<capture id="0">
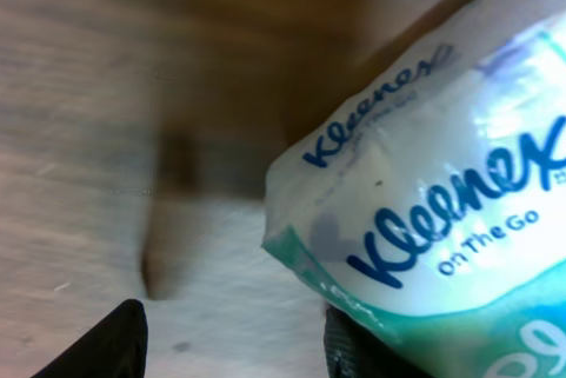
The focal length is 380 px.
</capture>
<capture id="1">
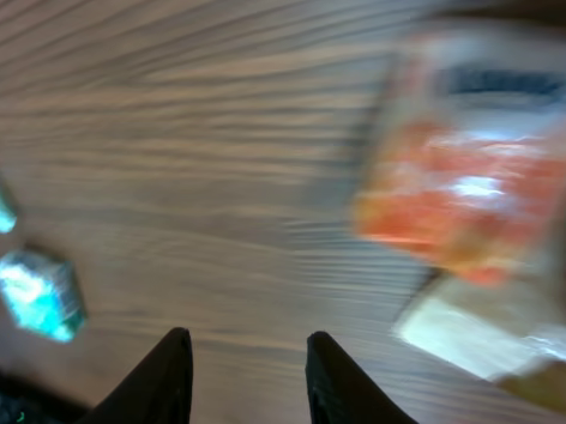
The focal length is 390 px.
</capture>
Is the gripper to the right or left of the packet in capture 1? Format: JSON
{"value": "left"}
